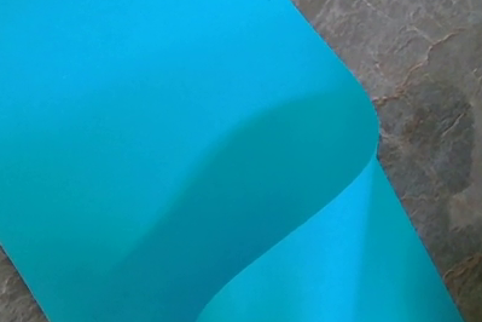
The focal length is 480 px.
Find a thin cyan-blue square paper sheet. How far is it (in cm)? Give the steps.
Pixel: (149, 127)
Edge pixels: (33, 292), (357, 83)
Span in pixels = sqrt((357 - 33)**2 + (292 - 83)**2) = 386 px
True span ~ 10.0 cm
Distance = focal length * true span / span in pixels = 480 * 10.0 / 386 = 12.4 cm
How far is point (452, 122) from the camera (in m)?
0.138
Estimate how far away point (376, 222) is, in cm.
13.0
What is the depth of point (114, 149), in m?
0.113
